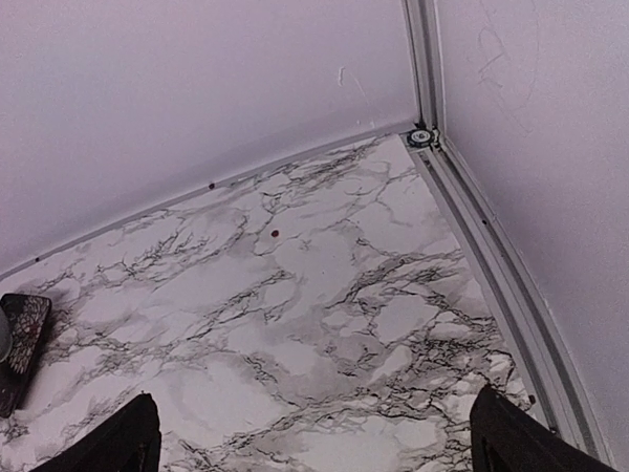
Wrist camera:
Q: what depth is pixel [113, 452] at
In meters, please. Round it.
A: roughly 0.07m
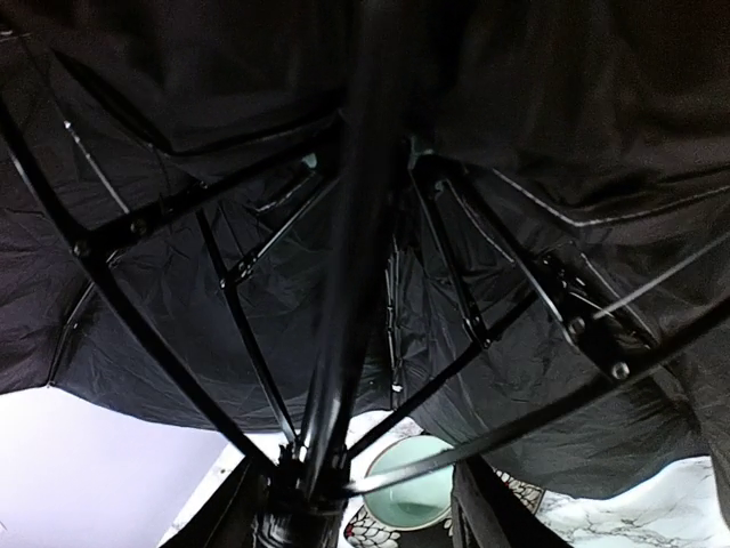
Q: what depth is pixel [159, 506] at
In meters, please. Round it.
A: roughly 0.58m
